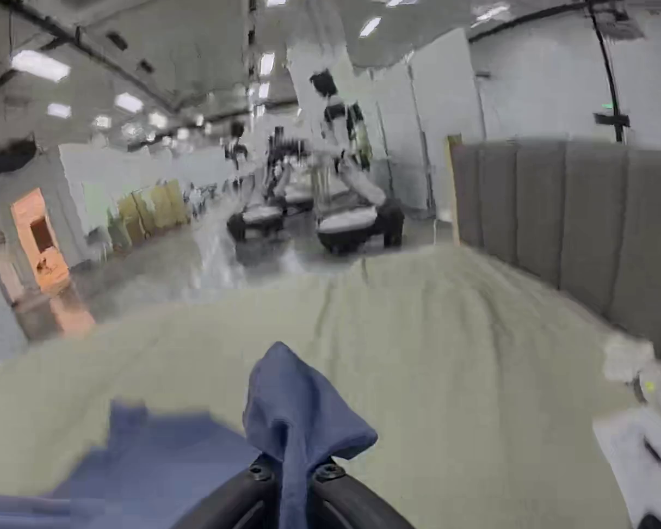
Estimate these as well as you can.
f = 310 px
<question>What's the camera depth reading for point 245,294 in meters?</question>
<answer>0.918</answer>
<question>Can you tell if point 252,195 is more than 7.7 metres away from the camera?</question>
<answer>No.</answer>
<question>how far between point 252,195 and point 470,157
Give it in meters.</question>
<answer>3.247</answer>
